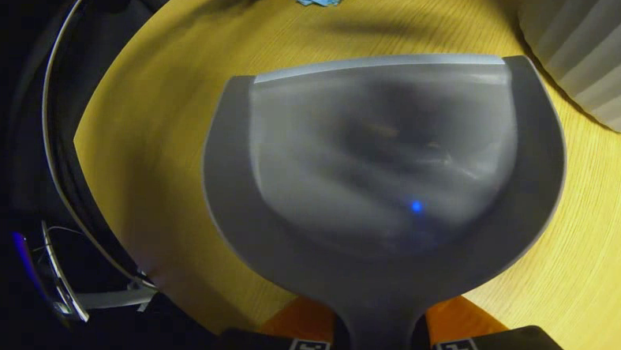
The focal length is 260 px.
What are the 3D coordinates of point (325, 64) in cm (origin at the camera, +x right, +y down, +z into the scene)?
(0.6, -8.4, 15.5)

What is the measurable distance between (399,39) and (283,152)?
130mm

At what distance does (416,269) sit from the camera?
115mm

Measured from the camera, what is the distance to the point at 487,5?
13.5 cm

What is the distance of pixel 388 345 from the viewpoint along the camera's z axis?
0.07 meters

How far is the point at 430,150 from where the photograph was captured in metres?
0.14

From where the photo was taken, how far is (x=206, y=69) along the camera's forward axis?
227 mm

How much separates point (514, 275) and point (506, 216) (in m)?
0.05

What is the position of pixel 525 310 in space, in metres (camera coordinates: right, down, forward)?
(0.128, 0.104, 0.095)

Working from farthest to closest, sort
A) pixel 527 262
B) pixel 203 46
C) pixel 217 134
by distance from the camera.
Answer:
pixel 203 46, pixel 217 134, pixel 527 262

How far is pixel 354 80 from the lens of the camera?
0.15 metres

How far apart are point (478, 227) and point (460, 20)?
0.19m

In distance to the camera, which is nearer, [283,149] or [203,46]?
[283,149]

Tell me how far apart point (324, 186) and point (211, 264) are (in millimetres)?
122

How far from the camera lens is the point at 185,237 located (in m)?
0.20

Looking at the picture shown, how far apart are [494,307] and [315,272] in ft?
0.38

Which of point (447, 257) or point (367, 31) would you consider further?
point (367, 31)

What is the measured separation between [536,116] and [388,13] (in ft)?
0.51

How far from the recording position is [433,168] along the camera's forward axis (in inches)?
5.22

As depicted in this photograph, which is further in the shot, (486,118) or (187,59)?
(187,59)

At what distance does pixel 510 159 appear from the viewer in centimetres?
11.2

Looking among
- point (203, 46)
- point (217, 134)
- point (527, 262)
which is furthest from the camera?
point (203, 46)

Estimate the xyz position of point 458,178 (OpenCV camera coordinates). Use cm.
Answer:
(8.4, 0.3, 12.7)
